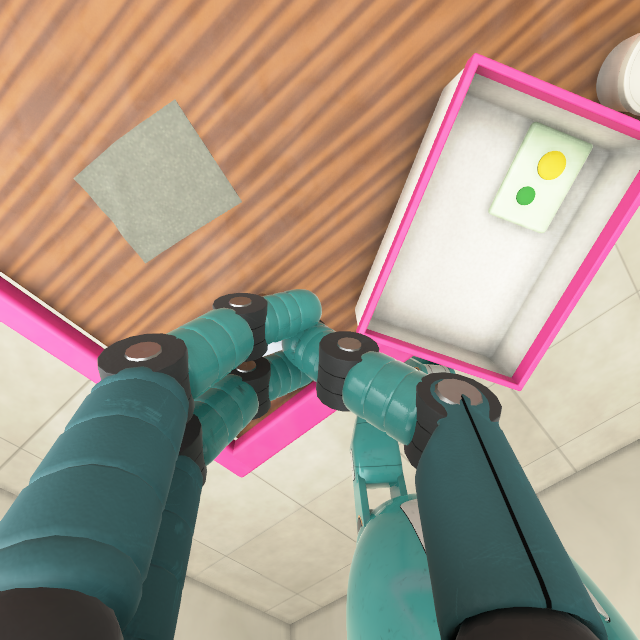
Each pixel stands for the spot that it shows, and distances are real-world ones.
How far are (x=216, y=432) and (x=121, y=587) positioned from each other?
5.2 centimetres

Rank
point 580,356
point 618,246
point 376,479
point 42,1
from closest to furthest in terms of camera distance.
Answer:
point 42,1
point 376,479
point 618,246
point 580,356

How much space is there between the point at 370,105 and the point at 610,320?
1.544 metres

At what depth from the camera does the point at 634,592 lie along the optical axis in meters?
1.411

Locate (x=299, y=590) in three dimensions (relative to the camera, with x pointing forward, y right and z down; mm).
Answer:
(2178, -130, 1718)

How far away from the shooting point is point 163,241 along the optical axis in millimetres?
459

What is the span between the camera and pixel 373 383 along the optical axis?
9.2 cm

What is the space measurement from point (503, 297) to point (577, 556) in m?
1.858

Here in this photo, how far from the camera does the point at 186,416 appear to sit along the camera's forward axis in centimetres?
7.2

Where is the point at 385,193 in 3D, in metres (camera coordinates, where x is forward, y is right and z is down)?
(0.450, 0.086, -0.166)

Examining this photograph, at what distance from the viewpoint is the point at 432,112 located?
1.352 feet

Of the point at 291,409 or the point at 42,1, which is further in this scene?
the point at 291,409

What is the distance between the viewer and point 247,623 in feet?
6.995

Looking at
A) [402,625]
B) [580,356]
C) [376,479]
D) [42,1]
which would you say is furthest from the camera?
[580,356]

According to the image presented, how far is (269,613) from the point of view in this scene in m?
2.280

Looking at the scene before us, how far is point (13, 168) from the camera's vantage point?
0.411 metres

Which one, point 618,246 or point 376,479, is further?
point 618,246

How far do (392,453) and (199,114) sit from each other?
2.431ft

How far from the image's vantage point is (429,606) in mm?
434

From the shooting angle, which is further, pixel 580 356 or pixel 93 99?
pixel 580 356

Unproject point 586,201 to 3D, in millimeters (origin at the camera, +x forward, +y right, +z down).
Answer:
(422, 328, -146)

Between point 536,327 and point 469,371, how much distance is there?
10.6 cm

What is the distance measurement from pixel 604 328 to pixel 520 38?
57.65 inches
